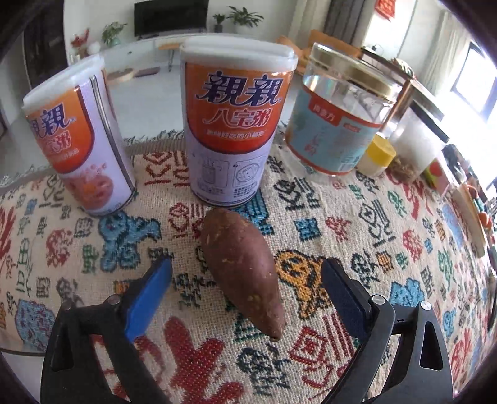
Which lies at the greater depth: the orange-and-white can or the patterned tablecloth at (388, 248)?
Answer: the patterned tablecloth
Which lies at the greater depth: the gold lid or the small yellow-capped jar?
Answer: the small yellow-capped jar
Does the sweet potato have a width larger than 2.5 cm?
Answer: yes
